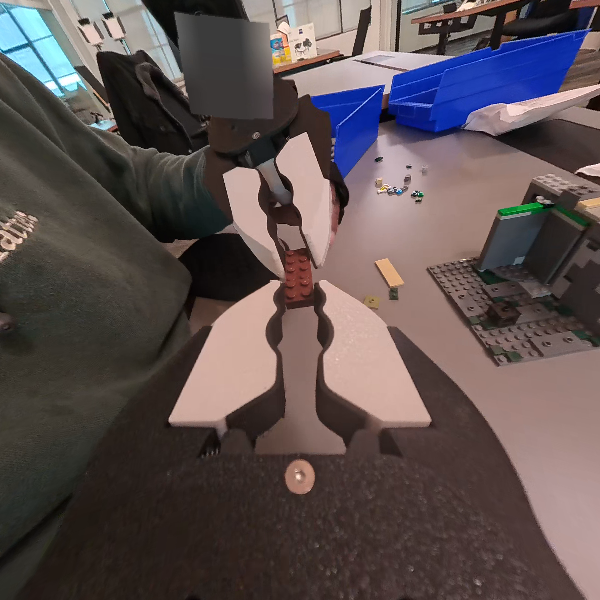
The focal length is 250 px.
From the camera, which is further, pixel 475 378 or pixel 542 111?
pixel 542 111

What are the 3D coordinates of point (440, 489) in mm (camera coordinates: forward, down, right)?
(48, 36, 27)

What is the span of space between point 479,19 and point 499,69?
642.7 centimetres

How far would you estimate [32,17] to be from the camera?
13.847 ft

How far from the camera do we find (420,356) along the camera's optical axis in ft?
0.269

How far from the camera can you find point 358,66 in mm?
1173

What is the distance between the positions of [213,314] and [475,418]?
11.51 inches

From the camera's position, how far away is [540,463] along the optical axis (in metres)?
0.159

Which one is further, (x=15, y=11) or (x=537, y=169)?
(x=15, y=11)

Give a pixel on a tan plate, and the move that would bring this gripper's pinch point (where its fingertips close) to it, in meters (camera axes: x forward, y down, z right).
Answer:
(389,272), offset (0.153, -0.023, 0.105)

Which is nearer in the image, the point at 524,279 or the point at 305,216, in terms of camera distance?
the point at 305,216

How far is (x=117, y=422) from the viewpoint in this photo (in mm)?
63

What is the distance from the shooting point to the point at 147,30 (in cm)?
456.0

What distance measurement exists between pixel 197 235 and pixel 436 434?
401mm

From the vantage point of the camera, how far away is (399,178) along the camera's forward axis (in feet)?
1.518

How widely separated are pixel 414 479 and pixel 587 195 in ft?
0.888

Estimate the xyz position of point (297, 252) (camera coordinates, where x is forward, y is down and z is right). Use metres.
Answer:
(0.165, -0.031, -0.002)

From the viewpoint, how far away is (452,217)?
350mm
